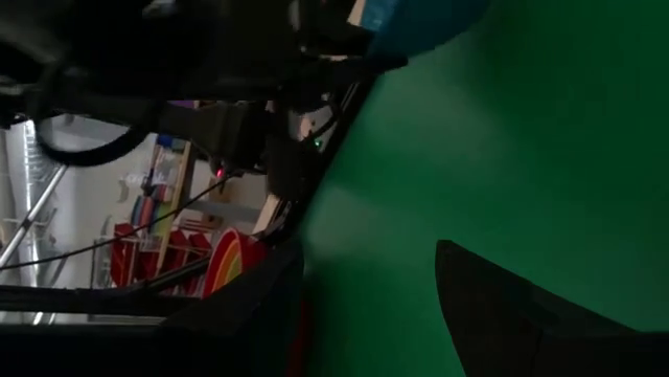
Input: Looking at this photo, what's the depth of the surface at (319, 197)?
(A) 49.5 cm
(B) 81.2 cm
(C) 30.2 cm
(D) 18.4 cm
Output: (A) 49.5 cm
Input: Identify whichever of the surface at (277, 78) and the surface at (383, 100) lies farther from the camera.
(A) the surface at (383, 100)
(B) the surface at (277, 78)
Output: (A) the surface at (383, 100)
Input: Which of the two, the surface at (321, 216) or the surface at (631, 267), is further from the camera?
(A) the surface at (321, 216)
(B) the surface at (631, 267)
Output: (A) the surface at (321, 216)
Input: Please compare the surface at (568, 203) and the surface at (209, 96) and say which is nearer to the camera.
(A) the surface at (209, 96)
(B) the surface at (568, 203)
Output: (B) the surface at (568, 203)
